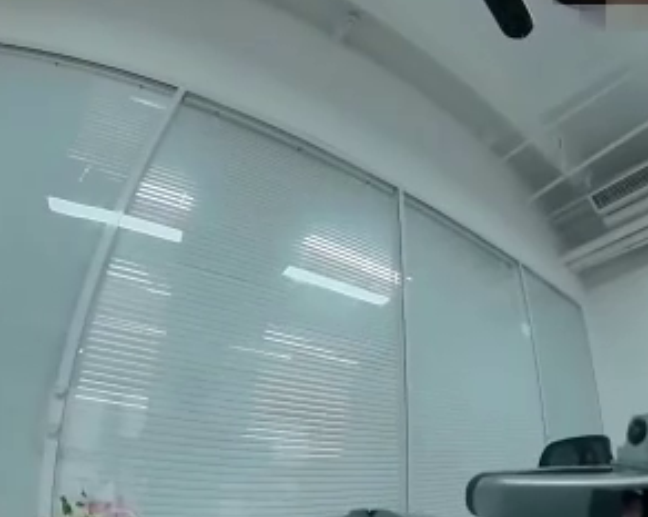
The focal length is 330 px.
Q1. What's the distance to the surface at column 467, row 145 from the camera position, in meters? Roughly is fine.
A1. roughly 2.40 m

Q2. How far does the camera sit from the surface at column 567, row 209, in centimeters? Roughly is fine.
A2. roughly 273 cm

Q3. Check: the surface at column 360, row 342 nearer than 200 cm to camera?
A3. yep

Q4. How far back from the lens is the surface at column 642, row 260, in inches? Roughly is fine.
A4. roughly 87 in

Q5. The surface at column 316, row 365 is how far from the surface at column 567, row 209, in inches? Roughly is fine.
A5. roughly 117 in

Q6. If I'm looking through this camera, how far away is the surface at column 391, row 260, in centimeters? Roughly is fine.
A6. roughly 143 cm

